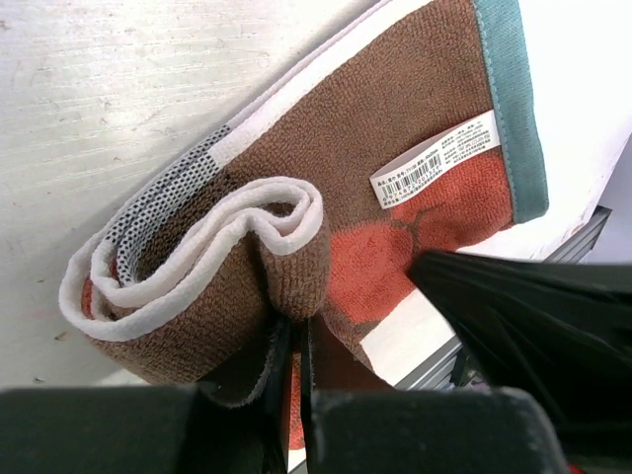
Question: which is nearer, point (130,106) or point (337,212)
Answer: point (130,106)

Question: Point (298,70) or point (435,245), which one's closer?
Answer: point (298,70)

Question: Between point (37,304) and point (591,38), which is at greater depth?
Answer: point (591,38)

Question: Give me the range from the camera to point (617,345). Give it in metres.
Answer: 0.112

